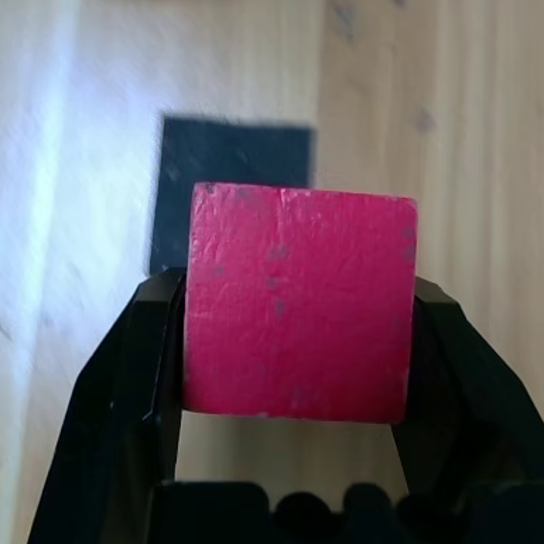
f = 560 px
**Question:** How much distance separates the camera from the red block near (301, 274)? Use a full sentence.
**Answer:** In this image, the depth of the red block near (301, 274) is roughly 0.096 m.

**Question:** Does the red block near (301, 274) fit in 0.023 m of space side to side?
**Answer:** no

